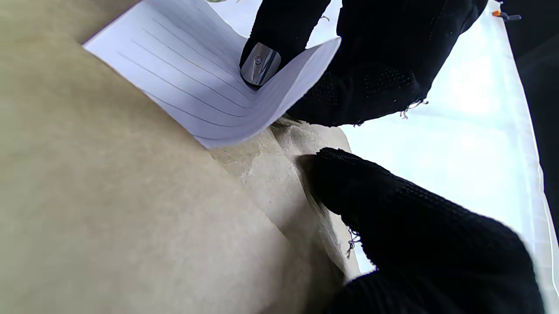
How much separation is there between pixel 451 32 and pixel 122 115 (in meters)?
0.117

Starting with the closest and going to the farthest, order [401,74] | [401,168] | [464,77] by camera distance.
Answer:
[401,74] → [401,168] → [464,77]

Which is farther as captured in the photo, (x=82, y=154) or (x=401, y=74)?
(x=401, y=74)

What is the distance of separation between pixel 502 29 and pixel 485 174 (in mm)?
638

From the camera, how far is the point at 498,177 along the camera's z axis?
61.5 cm

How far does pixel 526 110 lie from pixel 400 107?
97.0 centimetres

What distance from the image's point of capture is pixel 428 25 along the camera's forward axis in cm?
9.1

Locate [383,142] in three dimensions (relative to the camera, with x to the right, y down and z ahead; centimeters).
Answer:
(26.6, -3.5, 58.9)

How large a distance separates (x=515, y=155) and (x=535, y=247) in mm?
243

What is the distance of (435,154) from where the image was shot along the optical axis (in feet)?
1.982

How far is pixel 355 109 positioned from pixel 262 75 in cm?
4.2

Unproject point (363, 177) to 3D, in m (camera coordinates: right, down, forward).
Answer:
(0.030, 0.007, 0.082)

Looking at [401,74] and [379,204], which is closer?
[379,204]

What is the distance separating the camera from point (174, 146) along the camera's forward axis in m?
0.068

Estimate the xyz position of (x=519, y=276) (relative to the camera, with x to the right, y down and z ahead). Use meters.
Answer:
(0.048, 0.024, 0.046)

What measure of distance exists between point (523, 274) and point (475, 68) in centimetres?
96.6

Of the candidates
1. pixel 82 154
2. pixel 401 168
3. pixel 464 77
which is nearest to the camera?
pixel 82 154

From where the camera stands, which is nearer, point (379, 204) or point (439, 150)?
point (379, 204)

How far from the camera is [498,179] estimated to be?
613mm

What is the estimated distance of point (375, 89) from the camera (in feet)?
0.321

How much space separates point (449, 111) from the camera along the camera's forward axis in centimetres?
66.7

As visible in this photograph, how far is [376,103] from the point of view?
99 mm

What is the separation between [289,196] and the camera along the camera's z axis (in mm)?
83
